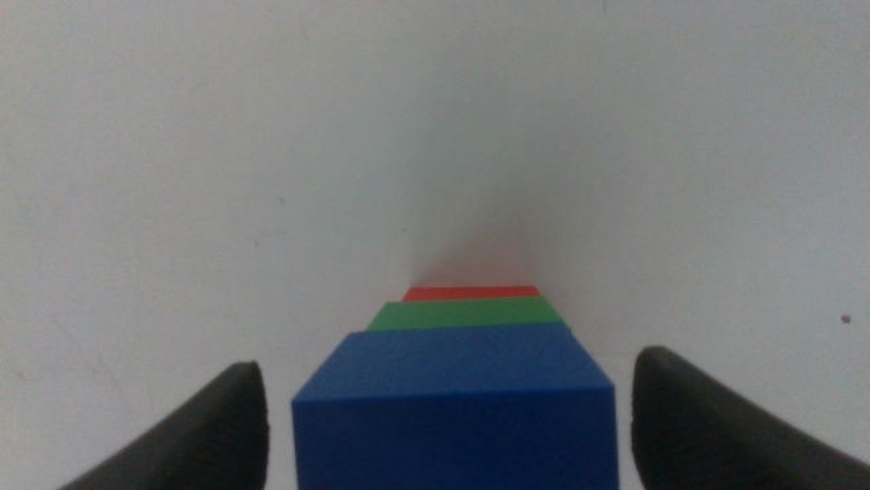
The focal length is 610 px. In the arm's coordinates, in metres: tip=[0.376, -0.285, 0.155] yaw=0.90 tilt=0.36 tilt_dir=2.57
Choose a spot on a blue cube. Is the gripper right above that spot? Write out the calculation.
Blue cube: at (456, 407)
Going straight down, the gripper lands at: (460, 395)
Error right in the image ≈ -0.001 m
Error up in the image ≈ -0.002 m
Image right, in the arm's axes = (cos(yaw), sin(yaw)) = (cos(0.90), sin(0.90)) = (0.622, 0.783)
Image up, in the arm's axes = (-sin(yaw), cos(yaw)) = (-0.783, 0.622)
Move = error right * image right + error up * image up = -0.001 * (0.622, 0.783) + (-0.002) * (-0.783, 0.622) = (0.001, -0.002) m
New position = tip + move = (0.376, -0.285) + (0.001, -0.002) = (0.377, -0.287) m
Length of the move = sqrt(0.001^2 + (-0.002)^2) = 0.002 m
Lined up (within 0.02 m)? 0.002 < 0.02, so yes
